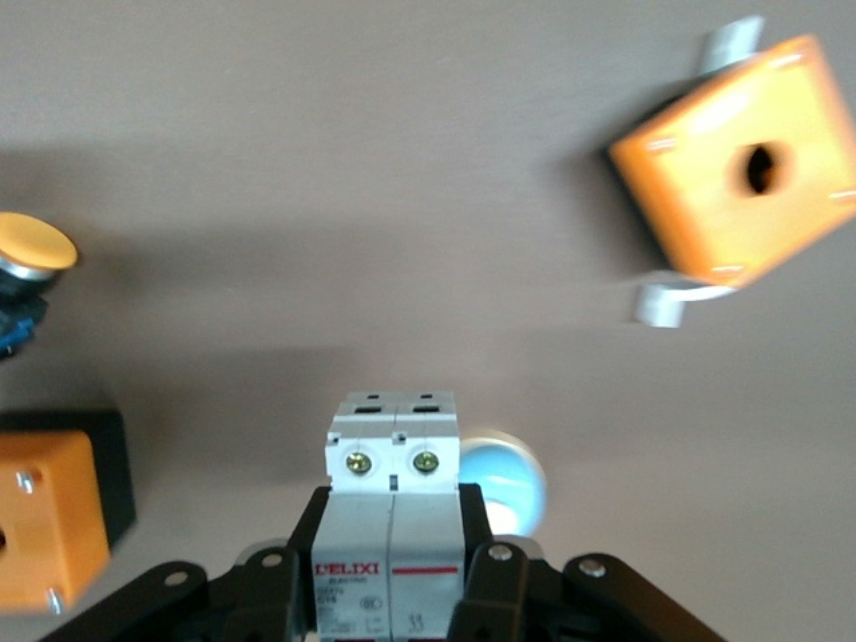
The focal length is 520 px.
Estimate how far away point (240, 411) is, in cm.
29.8
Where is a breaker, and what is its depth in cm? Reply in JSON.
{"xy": [388, 549], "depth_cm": 12.2}
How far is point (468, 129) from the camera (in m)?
0.27
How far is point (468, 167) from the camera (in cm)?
27.0
